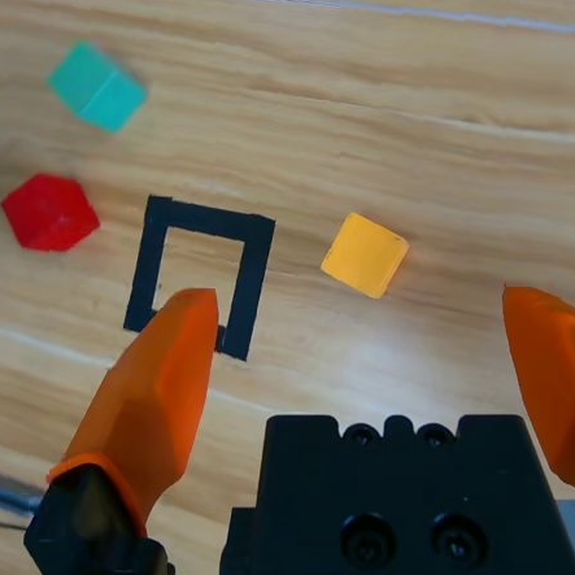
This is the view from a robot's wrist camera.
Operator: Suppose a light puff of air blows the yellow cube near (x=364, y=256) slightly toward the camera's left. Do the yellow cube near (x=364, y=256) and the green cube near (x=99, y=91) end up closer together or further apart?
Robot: closer together
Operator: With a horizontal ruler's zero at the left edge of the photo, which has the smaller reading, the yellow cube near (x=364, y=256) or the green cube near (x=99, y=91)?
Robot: the green cube
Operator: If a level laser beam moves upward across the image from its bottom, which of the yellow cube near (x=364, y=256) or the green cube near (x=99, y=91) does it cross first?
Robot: the yellow cube
